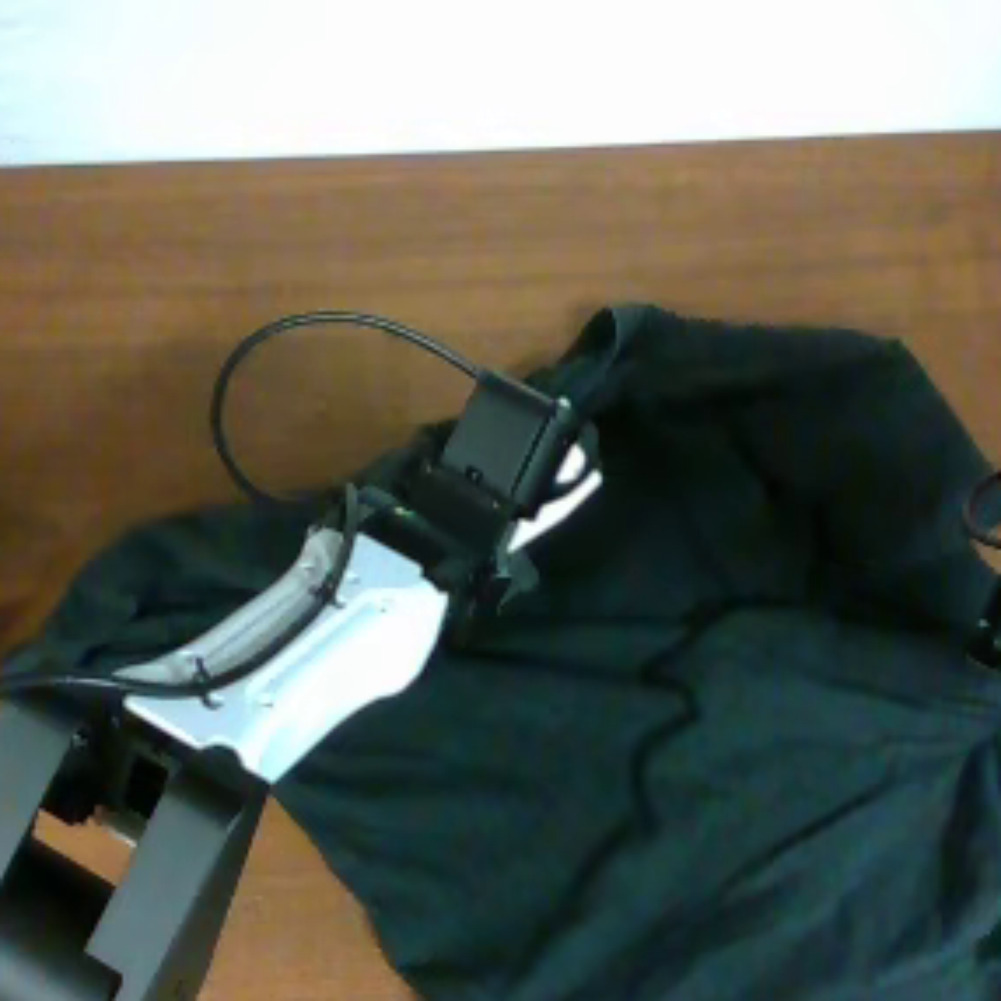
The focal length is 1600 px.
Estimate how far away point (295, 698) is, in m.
0.573
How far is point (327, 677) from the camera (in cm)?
59.3
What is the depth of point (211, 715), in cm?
54.3
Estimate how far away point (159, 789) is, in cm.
54.0
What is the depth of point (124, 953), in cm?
51.0
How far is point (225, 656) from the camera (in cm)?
57.3
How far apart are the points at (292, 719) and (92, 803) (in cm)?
7.5
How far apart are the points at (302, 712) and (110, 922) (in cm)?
11.0
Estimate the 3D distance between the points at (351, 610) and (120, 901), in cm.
16.3
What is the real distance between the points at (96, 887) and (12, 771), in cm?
5.3
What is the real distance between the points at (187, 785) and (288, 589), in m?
0.136
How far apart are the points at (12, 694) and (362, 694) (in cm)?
16.7
